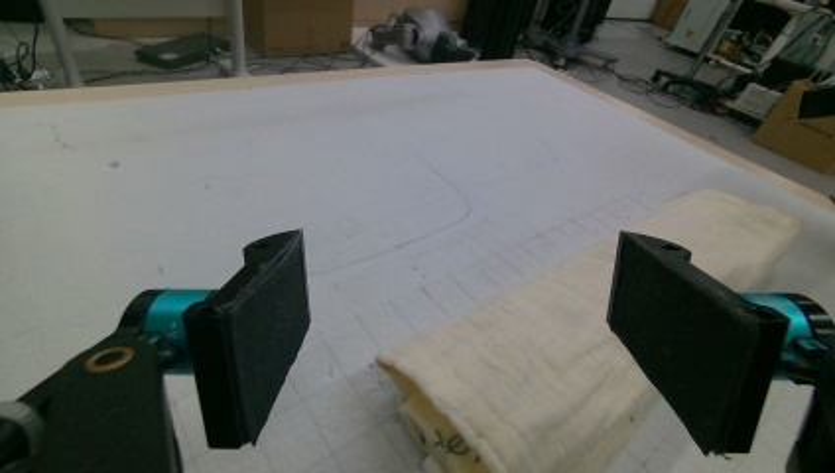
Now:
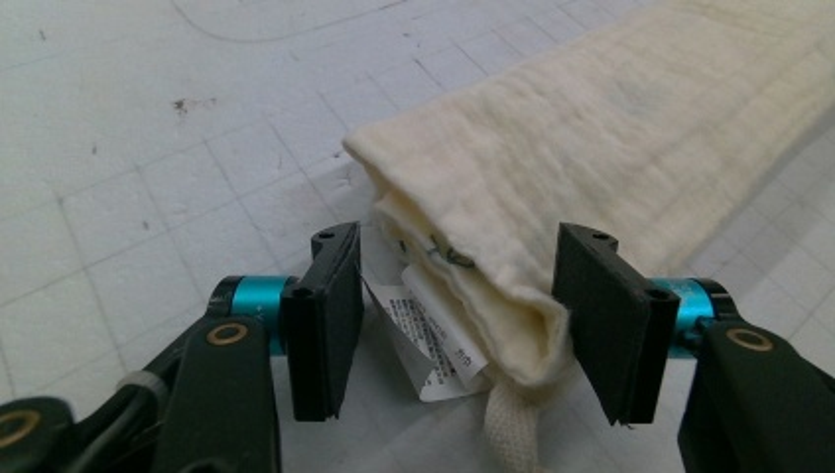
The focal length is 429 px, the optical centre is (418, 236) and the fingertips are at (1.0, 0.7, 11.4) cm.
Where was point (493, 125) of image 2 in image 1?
[483, 337]
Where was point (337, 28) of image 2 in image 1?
[366, 263]
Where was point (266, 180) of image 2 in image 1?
[322, 386]
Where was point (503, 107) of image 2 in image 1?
[488, 324]
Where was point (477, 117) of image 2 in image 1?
[472, 332]
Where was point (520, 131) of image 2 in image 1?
[502, 340]
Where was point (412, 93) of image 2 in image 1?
[422, 315]
